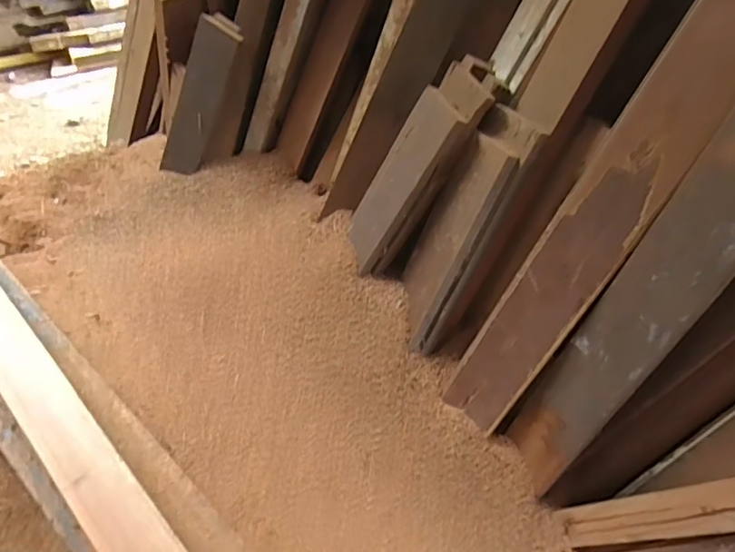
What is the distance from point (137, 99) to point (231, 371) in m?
1.19

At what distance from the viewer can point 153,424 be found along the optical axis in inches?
40.58

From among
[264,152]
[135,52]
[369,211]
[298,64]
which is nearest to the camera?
[369,211]

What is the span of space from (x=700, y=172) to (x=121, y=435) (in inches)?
37.95

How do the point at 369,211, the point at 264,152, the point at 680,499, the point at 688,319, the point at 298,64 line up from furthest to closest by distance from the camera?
the point at 264,152 → the point at 298,64 → the point at 369,211 → the point at 680,499 → the point at 688,319

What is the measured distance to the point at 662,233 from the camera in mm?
764

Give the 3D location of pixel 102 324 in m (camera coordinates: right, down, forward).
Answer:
(-0.596, 0.109, 1.167)

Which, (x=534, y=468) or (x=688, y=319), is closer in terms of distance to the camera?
(x=688, y=319)

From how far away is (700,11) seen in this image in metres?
0.68

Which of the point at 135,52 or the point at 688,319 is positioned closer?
the point at 688,319

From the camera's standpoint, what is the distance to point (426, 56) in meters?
1.04

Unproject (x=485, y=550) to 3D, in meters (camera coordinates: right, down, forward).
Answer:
(0.235, 0.544, 1.026)

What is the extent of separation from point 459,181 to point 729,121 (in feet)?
1.39

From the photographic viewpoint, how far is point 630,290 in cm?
82.1

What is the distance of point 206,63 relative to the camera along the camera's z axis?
1.32m

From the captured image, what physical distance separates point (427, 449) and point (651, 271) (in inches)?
22.11

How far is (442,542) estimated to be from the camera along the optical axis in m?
1.03

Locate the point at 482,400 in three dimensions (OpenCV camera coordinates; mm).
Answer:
(231, 251, 1043)

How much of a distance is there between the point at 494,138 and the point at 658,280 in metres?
0.36

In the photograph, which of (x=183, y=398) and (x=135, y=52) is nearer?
(x=183, y=398)

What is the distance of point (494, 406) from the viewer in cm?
103.4

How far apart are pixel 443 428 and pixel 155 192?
1.04 metres

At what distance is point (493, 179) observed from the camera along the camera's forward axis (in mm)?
918
